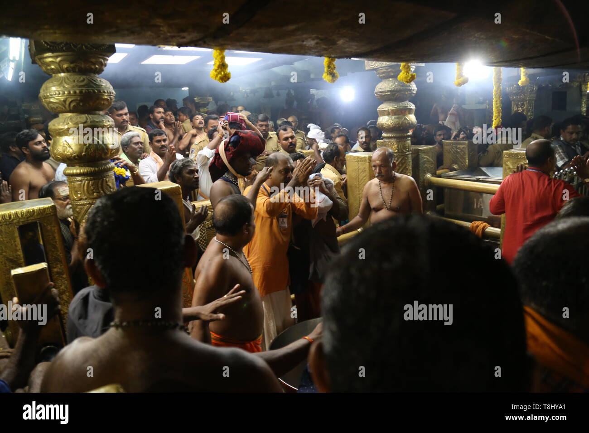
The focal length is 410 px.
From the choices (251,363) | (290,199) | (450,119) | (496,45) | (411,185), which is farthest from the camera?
(450,119)

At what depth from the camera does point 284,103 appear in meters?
13.9

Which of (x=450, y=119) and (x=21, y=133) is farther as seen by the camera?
(x=450, y=119)

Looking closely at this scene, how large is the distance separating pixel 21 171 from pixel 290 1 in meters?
4.34

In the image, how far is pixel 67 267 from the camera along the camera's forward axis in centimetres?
242

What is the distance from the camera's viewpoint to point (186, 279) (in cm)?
298

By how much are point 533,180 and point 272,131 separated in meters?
6.45

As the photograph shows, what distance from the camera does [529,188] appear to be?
3.55 meters

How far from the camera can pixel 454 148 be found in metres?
6.89

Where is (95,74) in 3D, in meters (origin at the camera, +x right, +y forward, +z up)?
(-1.22, 2.51, 0.87)

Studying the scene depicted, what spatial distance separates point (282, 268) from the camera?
3.41 m

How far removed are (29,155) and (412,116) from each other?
4906 millimetres

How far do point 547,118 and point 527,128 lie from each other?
283 centimetres

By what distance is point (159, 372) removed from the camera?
0.99 m

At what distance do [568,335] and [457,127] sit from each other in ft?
35.8

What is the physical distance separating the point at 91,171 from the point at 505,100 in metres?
13.9

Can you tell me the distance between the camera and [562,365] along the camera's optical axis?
41.9 inches

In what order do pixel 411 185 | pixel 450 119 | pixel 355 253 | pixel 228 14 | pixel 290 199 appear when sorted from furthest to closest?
pixel 450 119 → pixel 411 185 → pixel 290 199 → pixel 228 14 → pixel 355 253

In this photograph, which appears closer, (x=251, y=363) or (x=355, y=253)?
(x=355, y=253)

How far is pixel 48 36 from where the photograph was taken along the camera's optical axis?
4.23 ft

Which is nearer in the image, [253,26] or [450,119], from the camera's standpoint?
[253,26]

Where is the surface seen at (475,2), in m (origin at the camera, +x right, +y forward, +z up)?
(0.67, 1.51, 0.79)

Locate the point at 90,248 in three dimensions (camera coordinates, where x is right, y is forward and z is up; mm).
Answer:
(-582, 1168, -92)
